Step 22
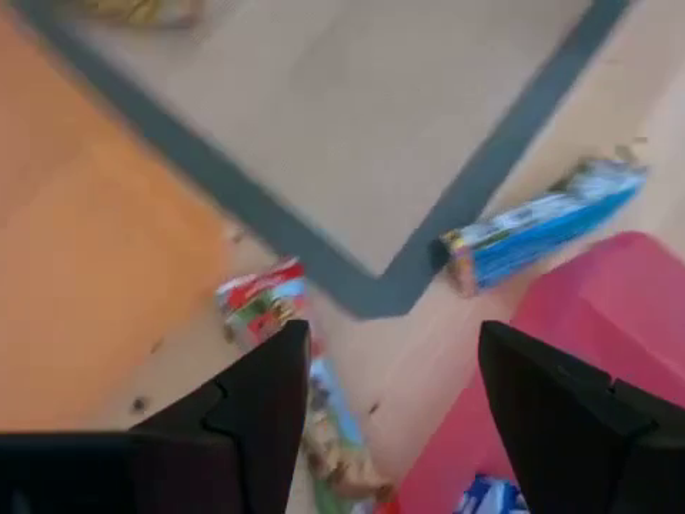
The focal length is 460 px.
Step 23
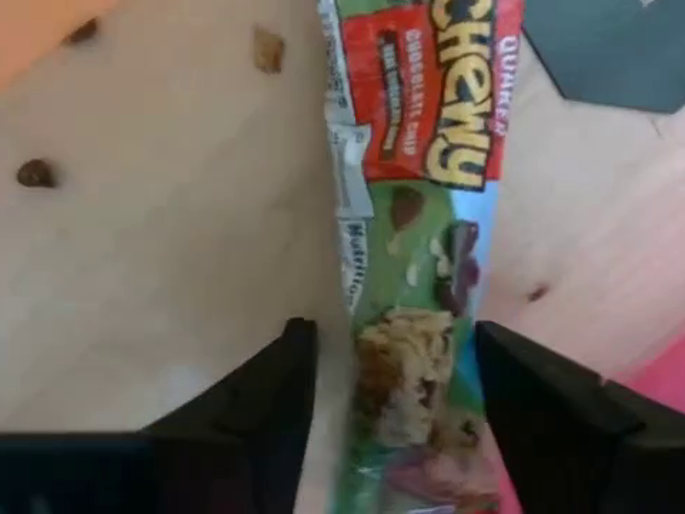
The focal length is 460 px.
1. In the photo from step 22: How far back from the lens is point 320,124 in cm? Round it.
26
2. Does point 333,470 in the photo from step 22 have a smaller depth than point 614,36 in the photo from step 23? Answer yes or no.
No
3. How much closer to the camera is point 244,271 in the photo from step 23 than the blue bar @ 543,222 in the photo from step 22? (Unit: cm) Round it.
15
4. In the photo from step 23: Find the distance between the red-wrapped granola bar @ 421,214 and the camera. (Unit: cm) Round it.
8
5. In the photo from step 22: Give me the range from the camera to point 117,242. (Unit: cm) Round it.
23
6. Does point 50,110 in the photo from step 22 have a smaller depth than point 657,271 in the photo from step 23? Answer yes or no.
No
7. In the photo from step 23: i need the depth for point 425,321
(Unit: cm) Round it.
9
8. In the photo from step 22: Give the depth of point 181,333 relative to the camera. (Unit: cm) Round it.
23
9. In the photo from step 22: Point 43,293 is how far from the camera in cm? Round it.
22
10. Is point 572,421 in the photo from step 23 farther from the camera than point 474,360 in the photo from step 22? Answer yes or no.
No
